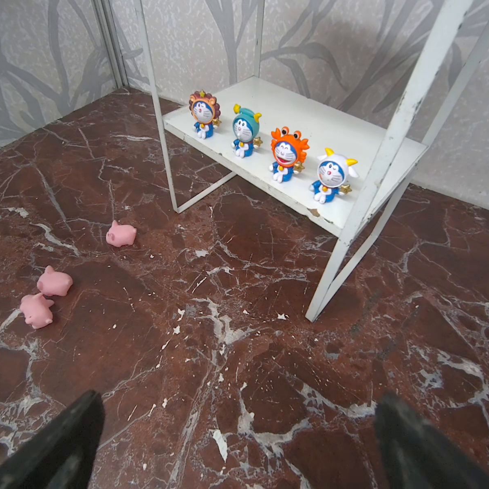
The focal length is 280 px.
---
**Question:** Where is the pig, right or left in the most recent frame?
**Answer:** left

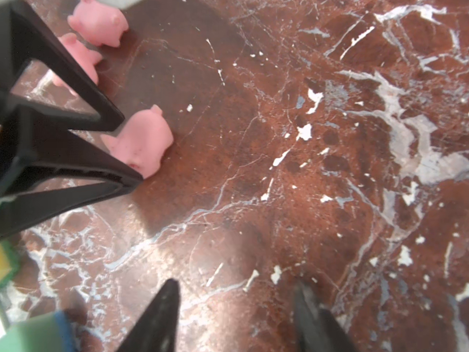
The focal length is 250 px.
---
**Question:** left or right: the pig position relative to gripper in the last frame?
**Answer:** left

